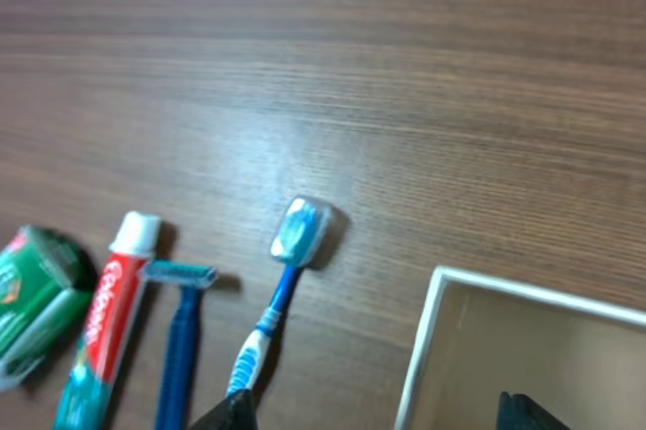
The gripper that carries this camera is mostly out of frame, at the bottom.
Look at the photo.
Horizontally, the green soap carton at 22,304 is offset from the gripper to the left.
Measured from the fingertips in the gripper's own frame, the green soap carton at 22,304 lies 20.4 cm to the left, 6.0 cm down and 13.8 cm forward.
